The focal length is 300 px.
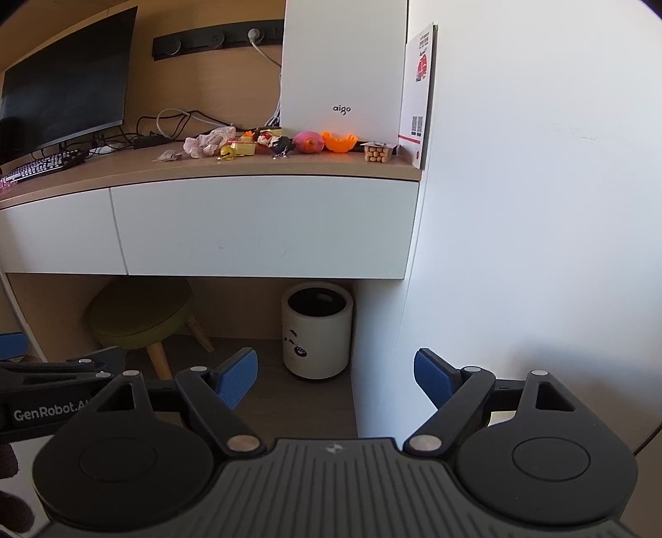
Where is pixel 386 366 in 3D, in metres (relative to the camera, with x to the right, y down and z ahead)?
(0.113, 0.171, 0.605)

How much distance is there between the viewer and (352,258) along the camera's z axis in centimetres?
46.5

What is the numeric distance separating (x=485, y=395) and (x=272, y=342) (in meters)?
1.212

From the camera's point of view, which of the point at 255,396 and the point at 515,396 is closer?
the point at 515,396

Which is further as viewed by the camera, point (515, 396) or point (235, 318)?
point (235, 318)

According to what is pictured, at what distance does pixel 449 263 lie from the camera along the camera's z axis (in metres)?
0.332

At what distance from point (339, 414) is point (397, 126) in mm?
873

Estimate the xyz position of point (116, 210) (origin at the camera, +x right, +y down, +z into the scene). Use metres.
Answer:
(-0.341, -0.114, 0.395)

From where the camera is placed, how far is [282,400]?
100.4cm

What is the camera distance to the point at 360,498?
4.3 centimetres

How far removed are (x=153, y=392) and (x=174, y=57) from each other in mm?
1074

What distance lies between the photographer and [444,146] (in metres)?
0.326

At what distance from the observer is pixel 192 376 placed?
0.085 m

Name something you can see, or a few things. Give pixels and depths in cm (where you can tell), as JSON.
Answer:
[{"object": "olive green stool", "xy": [141, 309], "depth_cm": 85.7}, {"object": "counter", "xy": [123, 176], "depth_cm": 37.0}, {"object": "white cylindrical bin", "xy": [317, 335], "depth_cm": 96.0}, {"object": "monitor", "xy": [65, 78]}]

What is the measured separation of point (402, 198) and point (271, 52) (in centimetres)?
70.6

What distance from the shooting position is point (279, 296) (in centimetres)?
115.1

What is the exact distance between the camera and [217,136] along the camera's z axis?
422 mm

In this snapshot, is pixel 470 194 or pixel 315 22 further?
pixel 315 22
